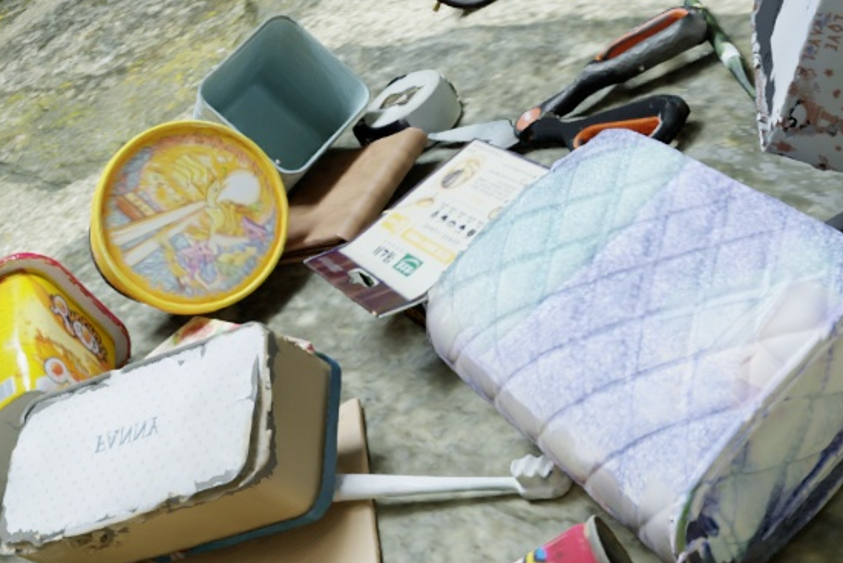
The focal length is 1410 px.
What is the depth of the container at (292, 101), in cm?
98.3
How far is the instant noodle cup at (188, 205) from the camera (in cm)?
90.6
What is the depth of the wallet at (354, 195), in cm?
93.2
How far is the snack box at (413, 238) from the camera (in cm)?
76.9
